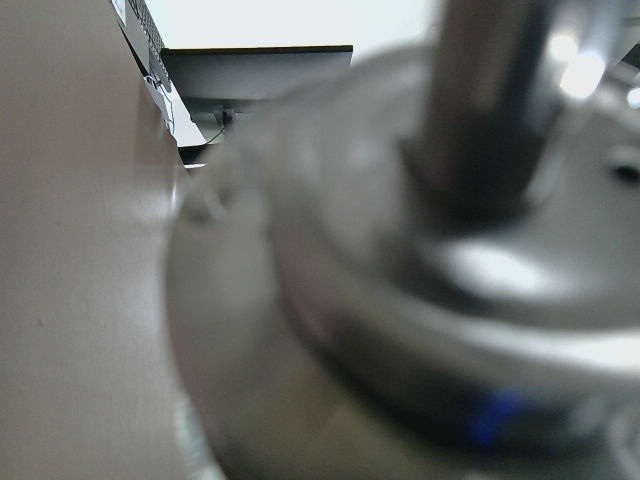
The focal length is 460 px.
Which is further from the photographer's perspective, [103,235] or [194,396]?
[103,235]

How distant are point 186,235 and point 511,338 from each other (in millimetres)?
126

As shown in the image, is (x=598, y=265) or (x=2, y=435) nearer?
(x=598, y=265)

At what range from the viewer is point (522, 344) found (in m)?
0.138

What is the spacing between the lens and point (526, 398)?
0.438ft

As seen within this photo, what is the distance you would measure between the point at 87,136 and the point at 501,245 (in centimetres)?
48.2

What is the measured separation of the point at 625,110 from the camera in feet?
0.533

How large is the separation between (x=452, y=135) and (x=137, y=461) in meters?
0.571

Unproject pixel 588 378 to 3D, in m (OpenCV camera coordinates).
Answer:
(0.076, 0.040, 0.131)

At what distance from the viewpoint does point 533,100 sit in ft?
0.432

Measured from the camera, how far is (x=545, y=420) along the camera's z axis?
0.134m

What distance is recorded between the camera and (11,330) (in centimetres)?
33.5

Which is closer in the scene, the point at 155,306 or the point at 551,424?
the point at 551,424

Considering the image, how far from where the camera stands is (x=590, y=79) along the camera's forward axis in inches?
5.69

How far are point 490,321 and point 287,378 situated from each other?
6.8 cm

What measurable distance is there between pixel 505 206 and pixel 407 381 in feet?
0.214

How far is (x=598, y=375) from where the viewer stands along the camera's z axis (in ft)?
0.428

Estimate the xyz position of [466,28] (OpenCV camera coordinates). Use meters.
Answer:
(0.041, -0.059, 0.130)

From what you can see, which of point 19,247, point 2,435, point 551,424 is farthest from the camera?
point 19,247

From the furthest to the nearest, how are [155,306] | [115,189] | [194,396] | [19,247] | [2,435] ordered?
[155,306], [115,189], [19,247], [2,435], [194,396]

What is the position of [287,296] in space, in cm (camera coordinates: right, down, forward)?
(-1.2, 2.1, 16.6)

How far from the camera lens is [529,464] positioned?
0.444 ft

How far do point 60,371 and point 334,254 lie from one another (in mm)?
345
